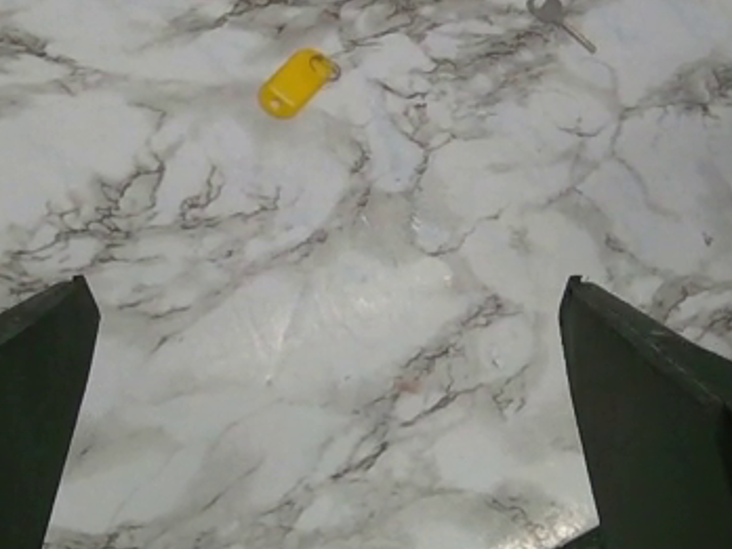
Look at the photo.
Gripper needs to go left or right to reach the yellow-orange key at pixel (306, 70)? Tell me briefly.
From what I can see, left.
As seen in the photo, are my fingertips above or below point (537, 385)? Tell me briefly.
The fingertips appear above point (537, 385) in the photo.
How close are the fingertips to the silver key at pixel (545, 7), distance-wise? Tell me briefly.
The gap is 414 mm.
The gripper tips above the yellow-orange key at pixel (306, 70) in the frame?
No.
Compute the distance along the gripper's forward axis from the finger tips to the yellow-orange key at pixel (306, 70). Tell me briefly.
247 mm forward.
